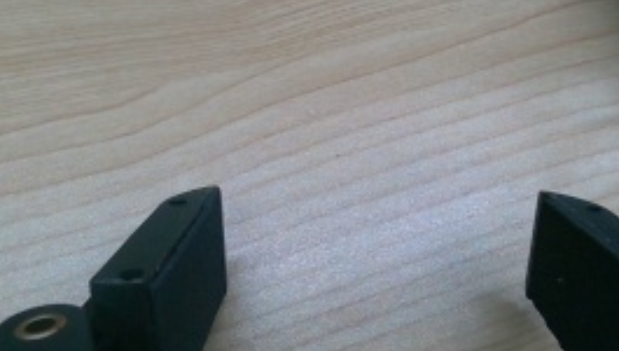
distance camera to pixel (99, 317)	0.064 metres.
greater camera distance (pixel (12, 216), pixel (374, 12))	Pixel (374, 12).
pixel (484, 26) camera distance	0.153 metres.
camera-nearest of pixel (209, 1) and pixel (358, 204)	Pixel (358, 204).
sensor-to-pixel (59, 225) distance	0.114 metres.
